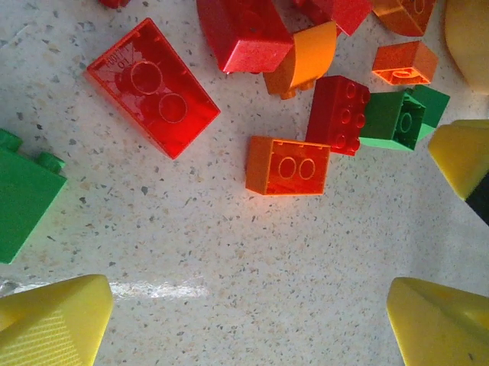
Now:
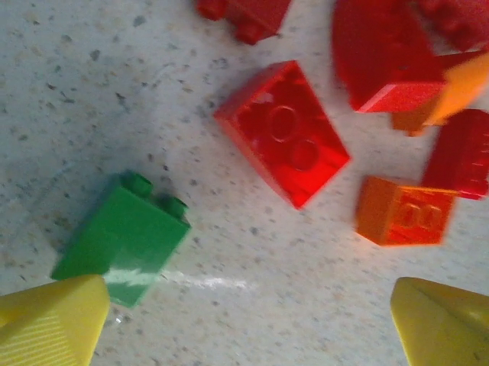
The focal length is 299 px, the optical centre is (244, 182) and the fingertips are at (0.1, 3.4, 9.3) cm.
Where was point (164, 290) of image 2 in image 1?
[53, 252]
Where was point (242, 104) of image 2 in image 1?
[100, 57]
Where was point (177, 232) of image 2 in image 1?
[54, 185]
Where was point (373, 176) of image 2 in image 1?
[254, 135]
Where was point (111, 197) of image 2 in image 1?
out of view
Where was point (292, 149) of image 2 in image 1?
[160, 102]
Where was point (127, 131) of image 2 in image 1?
out of view
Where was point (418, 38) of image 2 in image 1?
[270, 9]
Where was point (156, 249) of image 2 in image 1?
[32, 202]
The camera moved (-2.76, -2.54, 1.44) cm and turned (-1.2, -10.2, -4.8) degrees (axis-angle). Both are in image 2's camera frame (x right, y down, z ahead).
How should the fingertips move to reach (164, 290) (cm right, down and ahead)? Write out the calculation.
Same point in image 1: (53, 252)
Lens distortion: small
Corrected for the turn = (53, 252) rotated by (1.2, 10.2, 4.8) degrees = (117, 227)
Shift in y = 227 − 290 = -63 px
Pixels from centre = 227 − 182 = 45 px
Depth = (focal length × move down − pixels from centre × move ahead) ÷ shift = (299 × (-2.54) − 45 × 1.44) ÷ (-63) = (-759.46 − 64.8) ÷ (-63) = -824.26 ÷ (-63) = 13.1 cm
Right of the camera = (x − centre x) × depth ÷ focal length = (164 − 244) × 13.1 ÷ 299 = -3.5 cm
Down from the camera = (y − centre y) × depth ÷ focal length = (290 − 182) × 13.1 ÷ 299 = 4.7 cm
Offset = (right, down, depth) − fingertips = (-3.5, 4.7, 13.1) − (0.1, 3.4, 9.3) = (-3.6, 1.3, 3.8) cm
If I closed now, would that point be between the fingertips? no
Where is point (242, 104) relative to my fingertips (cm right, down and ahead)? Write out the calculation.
Same point in image 1: (100, 57)
Lens distortion: small
Corrected for the turn = (100, 57) rotated by (1.2, 10.2, 4.8) degrees = (170, 49)
Shift in x = 170 − 242 = -72 px
Pixels from centre = 170 − 244 = -74 px
Depth = (focal length × move right − pixels from centre × move ahead) ÷ shift = (299 × (-2.76) − (-74) × 1.44) ÷ (-72) = (-825.24 − (-106.56)) ÷ (-72) = -718.68 ÷ (-72) = 10.0 cm
Right of the camera = (x − centre x) × depth ÷ focal length = (242 − 244) × 10.0 ÷ 299 = -0.1 cm
Down from the camera = (y − centre y) × depth ÷ focal length = (104 − 182) × 10.0 ÷ 299 = -2.6 cm
Offset = (right, down, depth) − fingertips = (-0.1, -2.6, 10.0) − (0.1, 3.4, 9.3) = (-0.2, -6.0, 0.7) cm
If I closed now, would that point be between the fingertips? no
